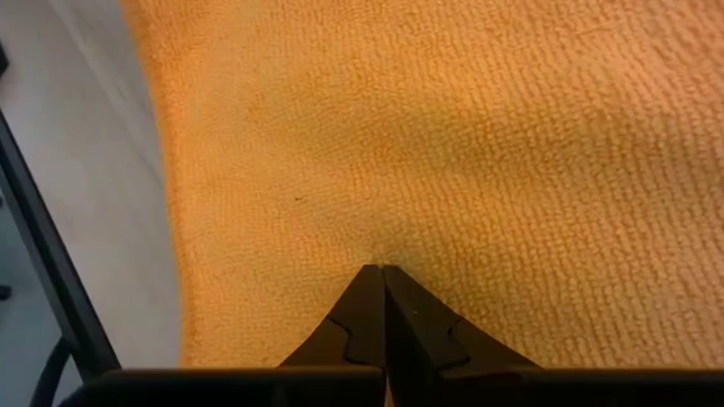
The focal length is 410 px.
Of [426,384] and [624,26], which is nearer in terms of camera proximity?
[426,384]

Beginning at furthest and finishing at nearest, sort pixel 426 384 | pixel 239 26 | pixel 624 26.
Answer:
pixel 239 26 → pixel 624 26 → pixel 426 384

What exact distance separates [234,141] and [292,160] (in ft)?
0.081

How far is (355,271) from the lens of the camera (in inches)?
4.42

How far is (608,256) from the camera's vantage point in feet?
0.288

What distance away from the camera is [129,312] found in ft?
0.474

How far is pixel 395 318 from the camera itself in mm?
83

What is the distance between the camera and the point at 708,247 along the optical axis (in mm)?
82

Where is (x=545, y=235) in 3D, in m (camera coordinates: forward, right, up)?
(0.092, 0.041, -0.007)

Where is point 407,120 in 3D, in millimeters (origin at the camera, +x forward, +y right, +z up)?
(106, 12, 21)

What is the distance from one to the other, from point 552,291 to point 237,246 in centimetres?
9.0

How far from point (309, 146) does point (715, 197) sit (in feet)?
0.309

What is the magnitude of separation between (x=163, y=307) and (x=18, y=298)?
181.9 cm

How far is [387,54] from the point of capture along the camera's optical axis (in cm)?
11.2

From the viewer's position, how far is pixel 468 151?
0.329 ft

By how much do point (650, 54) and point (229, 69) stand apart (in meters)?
0.118

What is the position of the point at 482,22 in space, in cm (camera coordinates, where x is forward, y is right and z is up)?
(10.3, 3.0, 4.5)

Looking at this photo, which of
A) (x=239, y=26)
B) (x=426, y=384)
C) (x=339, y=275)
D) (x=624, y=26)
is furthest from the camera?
(x=239, y=26)

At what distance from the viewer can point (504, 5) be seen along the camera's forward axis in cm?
10.2

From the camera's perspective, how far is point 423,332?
0.230 ft

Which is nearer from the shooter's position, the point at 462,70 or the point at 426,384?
the point at 426,384

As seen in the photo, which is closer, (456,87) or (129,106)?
(456,87)

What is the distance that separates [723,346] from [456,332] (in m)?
0.054
